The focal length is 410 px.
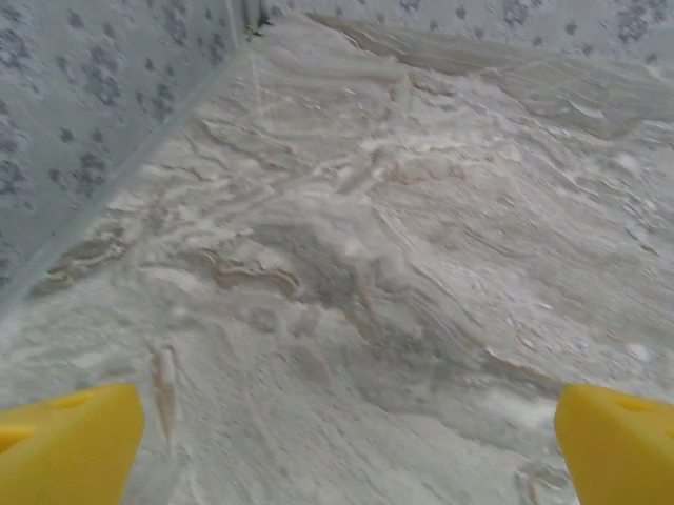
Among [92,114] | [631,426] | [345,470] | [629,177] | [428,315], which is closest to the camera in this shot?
[631,426]

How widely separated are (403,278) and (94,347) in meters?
0.186

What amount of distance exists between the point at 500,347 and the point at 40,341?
264 mm

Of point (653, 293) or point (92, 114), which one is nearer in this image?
point (653, 293)

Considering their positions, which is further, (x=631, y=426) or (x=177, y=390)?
(x=177, y=390)

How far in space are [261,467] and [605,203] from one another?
290 millimetres

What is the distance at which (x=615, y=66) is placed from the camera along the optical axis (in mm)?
415

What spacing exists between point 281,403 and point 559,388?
0.148 m

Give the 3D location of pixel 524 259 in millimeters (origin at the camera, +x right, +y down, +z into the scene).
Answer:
(120, 4, 270)

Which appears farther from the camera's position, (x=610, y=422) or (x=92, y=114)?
(x=92, y=114)

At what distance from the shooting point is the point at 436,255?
27.3cm

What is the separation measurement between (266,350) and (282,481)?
0.220ft

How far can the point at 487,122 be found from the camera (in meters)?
0.360

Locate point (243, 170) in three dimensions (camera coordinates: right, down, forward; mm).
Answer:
(-77, -64, 322)

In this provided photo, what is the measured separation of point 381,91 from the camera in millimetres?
389

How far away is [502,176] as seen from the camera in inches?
12.53

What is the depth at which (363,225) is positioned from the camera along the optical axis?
28.8 centimetres

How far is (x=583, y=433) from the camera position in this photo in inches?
3.33

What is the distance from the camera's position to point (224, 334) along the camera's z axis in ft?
0.783

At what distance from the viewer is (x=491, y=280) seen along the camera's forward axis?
260 millimetres

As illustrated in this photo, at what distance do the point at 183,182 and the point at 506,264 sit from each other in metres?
0.240

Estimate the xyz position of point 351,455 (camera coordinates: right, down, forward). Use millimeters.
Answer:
(4, 98, 200)

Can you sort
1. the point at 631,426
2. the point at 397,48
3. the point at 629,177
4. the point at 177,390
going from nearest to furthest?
the point at 631,426
the point at 177,390
the point at 629,177
the point at 397,48
